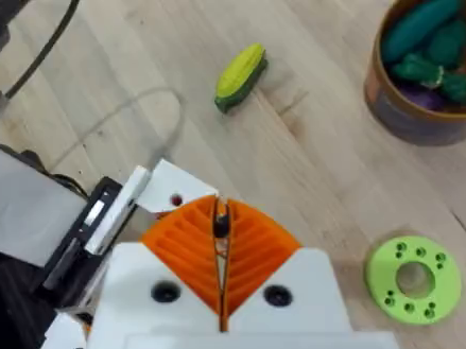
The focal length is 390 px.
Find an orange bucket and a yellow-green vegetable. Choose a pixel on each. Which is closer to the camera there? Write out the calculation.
Orange bucket: at (418, 111), depth ≈ 34.8 cm
Yellow-green vegetable: at (240, 73), depth ≈ 45.6 cm
Compare the depths: 34.8 < 45.6
Closer to the camera: orange bucket
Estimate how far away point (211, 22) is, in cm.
50.4
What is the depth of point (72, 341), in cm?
28.0
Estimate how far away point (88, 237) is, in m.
0.277
